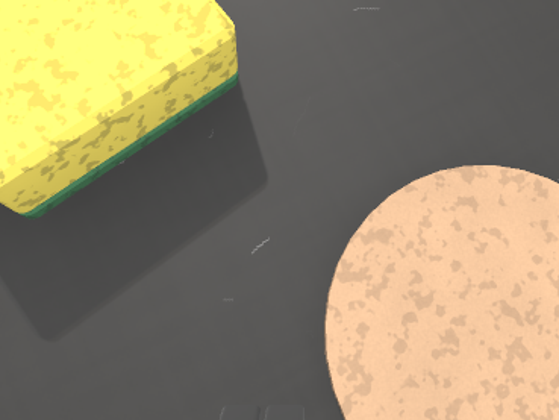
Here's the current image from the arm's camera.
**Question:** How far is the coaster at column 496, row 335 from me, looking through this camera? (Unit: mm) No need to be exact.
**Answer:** about 156 millimeters

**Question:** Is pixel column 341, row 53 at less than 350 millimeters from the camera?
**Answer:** yep

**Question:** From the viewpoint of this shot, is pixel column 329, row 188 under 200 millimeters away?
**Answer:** yep

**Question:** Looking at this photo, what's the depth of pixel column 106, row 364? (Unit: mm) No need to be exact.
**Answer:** about 155 millimeters

